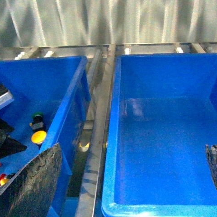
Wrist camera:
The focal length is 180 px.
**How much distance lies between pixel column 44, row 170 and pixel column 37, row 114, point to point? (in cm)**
Best guess: 56.6 centimeters.

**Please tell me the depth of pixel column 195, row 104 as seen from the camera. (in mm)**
About 632 millimeters from the camera.

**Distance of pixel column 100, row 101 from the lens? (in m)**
Roughly 0.659 meters from the viewpoint.

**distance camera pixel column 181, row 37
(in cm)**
About 104.2 centimeters from the camera.

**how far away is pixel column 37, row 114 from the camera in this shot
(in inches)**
The depth is 24.0 inches.

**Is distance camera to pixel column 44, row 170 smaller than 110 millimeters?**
yes

